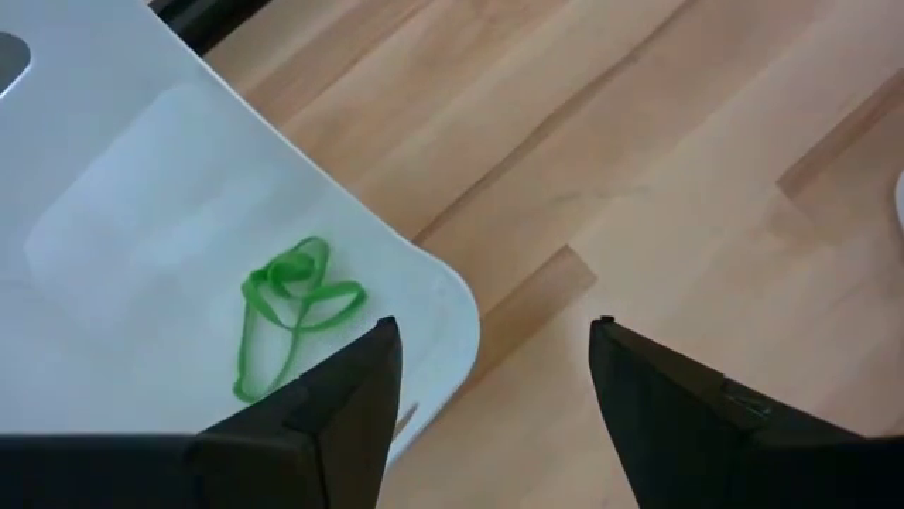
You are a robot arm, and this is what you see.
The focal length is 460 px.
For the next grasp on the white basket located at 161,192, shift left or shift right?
left

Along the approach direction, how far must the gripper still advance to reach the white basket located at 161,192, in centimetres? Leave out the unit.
11.5

